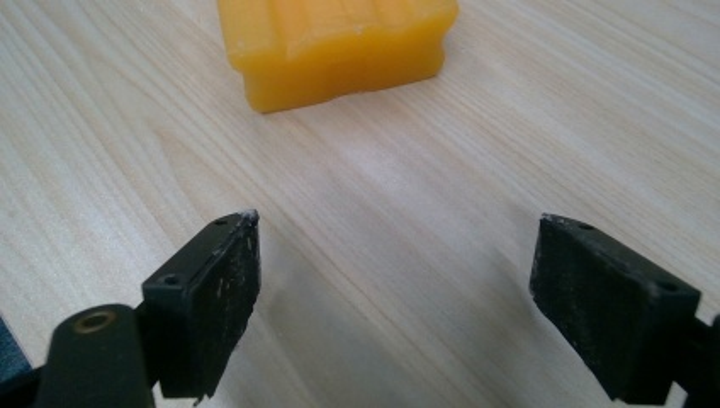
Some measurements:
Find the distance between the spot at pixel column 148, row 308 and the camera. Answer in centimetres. 6.3cm or so.
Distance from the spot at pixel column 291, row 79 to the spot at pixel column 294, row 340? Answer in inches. I get 3.2in.
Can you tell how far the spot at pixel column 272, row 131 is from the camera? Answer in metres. Roughly 0.131m.
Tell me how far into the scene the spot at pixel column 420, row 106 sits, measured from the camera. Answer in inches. Roughly 5.3in from the viewpoint.
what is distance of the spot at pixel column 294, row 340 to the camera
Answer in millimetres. Depth: 107mm.
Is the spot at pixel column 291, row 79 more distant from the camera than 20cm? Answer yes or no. no
